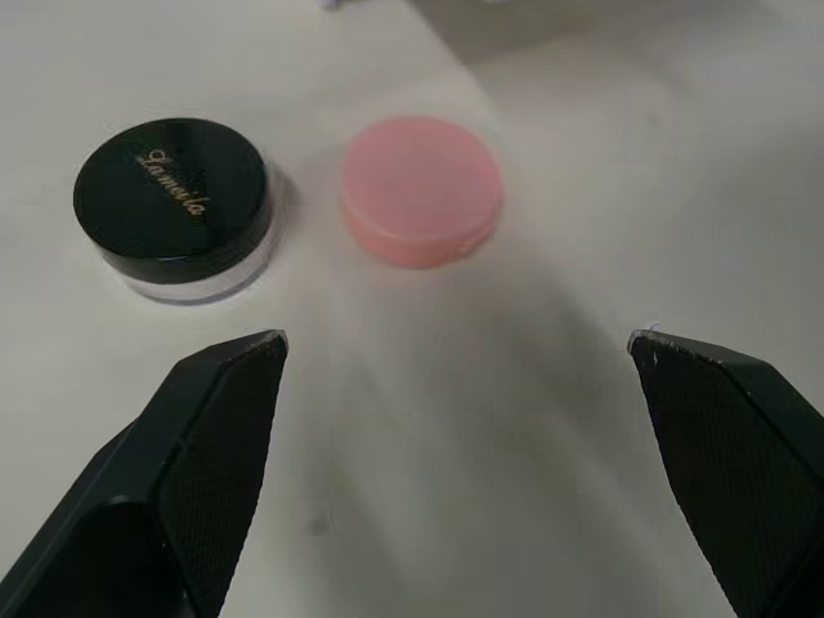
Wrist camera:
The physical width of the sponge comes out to 54 mm.
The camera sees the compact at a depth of 147 mm.
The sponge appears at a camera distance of 172 mm.
